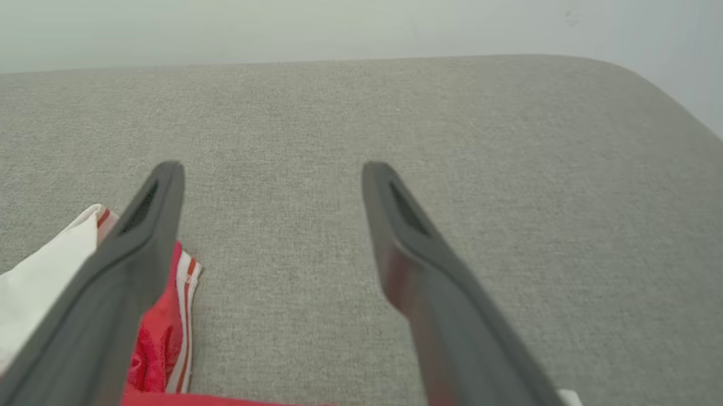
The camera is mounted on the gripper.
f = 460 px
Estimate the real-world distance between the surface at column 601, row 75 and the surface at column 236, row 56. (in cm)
around 44.1 centimetres
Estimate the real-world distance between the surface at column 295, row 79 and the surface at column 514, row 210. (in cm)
around 23.5 centimetres
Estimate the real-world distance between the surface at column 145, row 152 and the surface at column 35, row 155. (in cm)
around 9.1 centimetres
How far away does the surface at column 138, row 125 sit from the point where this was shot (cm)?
around 34.9 centimetres
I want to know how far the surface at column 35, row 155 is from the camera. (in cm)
around 31.4 centimetres
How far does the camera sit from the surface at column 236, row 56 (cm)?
around 61.5 centimetres
